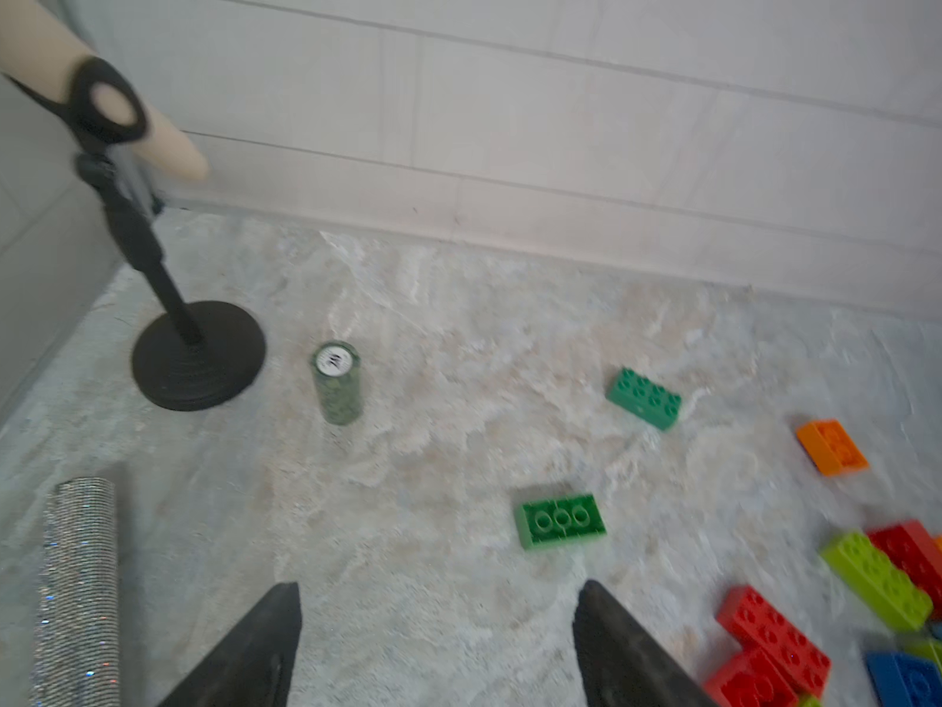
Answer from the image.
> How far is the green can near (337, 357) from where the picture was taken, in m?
about 0.312 m
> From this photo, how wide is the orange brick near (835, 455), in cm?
about 4.1 cm
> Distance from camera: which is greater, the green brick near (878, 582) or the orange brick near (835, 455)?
the orange brick
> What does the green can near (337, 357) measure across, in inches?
about 1.3 in
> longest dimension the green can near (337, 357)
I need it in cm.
about 7.0 cm
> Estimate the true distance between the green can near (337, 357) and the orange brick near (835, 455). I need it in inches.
about 18.3 in
